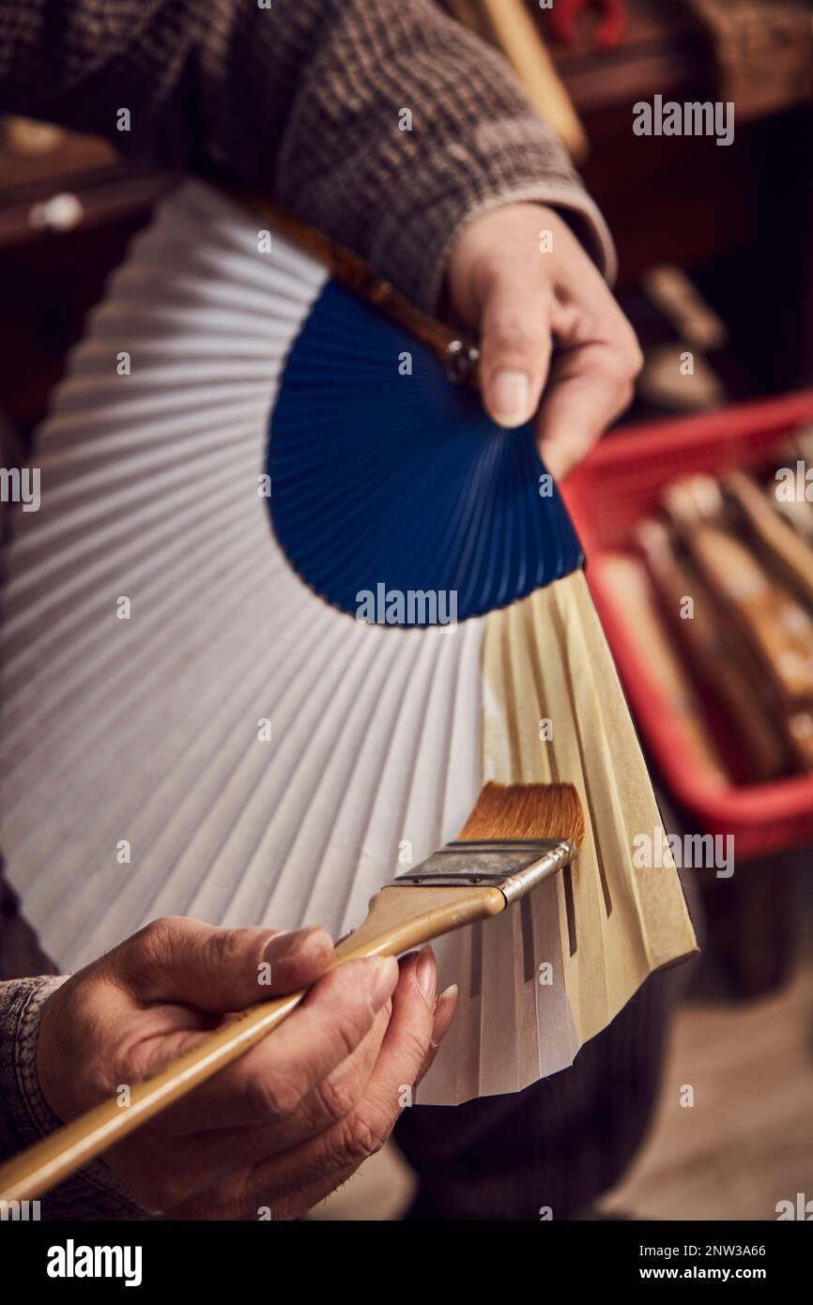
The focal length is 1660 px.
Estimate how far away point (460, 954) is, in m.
0.614
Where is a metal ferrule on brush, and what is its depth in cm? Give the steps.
Location: (494, 864)
Endpoints: (391, 881), (575, 855)
Apparent span = sqrt((575 - 391)^2 + (881 - 855)^2) = 186 px
True span ≈ 6.5 cm
Distance from the camera = focal length * true span / apparent span = 1660 * 6.5 / 186 = 58.0 cm
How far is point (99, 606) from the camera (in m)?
0.782
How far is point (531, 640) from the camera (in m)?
0.645
